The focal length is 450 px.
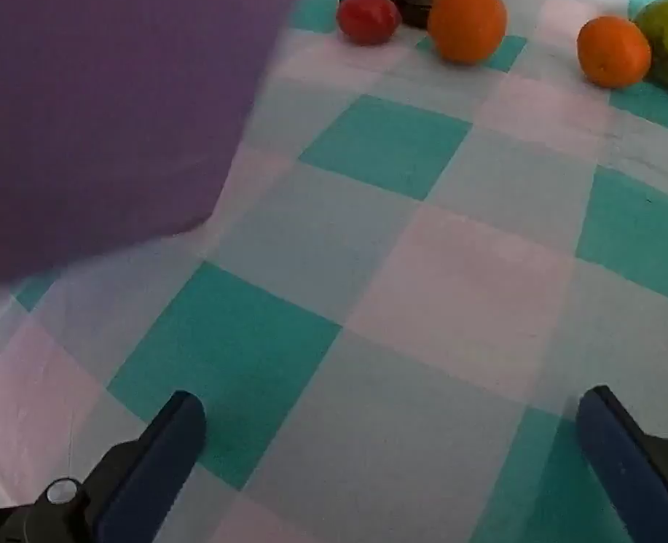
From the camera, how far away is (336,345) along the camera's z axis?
0.13 meters

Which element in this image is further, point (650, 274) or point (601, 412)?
point (650, 274)

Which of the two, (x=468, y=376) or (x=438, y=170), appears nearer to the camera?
(x=468, y=376)

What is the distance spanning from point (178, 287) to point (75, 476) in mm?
71

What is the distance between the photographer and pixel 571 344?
11.7 cm

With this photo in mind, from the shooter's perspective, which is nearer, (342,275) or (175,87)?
(175,87)

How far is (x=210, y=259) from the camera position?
5.93 inches

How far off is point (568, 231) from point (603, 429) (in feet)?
0.26

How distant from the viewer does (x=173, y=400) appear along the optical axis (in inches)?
3.99

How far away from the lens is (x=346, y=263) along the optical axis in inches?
5.64

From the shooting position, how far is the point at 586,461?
0.316 feet

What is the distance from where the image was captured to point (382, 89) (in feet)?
0.67

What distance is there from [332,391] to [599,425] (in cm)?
6.9

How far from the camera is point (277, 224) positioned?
15.7 cm

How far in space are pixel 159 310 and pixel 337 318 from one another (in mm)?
60

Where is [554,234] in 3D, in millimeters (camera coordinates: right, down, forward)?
(76, -13, 142)

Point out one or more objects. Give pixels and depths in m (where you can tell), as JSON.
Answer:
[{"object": "teal-and-white checked tablecloth", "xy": [394, 243], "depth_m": 0.146}, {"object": "blurred purple container", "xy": [15, 32]}, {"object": "red tomato", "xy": [368, 18], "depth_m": 0.221}]

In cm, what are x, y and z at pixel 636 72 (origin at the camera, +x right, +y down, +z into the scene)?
(15.1, -10.4, 17.5)
